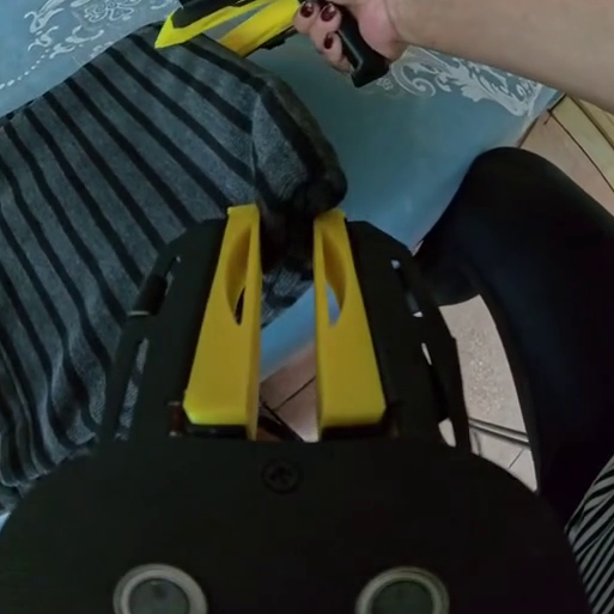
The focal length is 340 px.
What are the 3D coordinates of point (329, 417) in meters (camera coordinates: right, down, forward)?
(0.005, 0.023, 0.070)

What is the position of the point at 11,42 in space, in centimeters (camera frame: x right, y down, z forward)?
(-52.1, -41.8, 30.6)

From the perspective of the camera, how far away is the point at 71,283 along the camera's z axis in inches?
9.53

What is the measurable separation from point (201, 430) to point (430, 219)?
0.39 m

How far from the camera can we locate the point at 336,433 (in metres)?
0.07

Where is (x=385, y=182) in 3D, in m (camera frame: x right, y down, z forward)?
(0.091, -0.137, 0.355)

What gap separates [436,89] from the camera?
389mm

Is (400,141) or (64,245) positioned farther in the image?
(400,141)

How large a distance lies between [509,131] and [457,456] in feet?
1.71

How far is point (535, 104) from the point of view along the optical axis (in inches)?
16.96

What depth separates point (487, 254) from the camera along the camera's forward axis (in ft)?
1.19

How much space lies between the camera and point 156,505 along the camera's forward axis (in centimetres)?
5.0

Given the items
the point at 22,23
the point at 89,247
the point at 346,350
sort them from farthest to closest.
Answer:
1. the point at 22,23
2. the point at 89,247
3. the point at 346,350

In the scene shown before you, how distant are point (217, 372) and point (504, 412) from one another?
46.16 inches

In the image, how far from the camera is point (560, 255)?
0.957 ft

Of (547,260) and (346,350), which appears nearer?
(346,350)

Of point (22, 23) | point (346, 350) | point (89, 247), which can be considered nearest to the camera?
point (346, 350)

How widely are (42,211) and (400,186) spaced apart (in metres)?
0.38

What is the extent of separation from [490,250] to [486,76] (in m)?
0.31

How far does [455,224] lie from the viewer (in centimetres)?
39.6

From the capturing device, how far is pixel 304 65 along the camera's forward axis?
1.125ft

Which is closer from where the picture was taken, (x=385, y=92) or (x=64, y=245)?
(x=64, y=245)

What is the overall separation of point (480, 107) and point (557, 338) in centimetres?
33.7
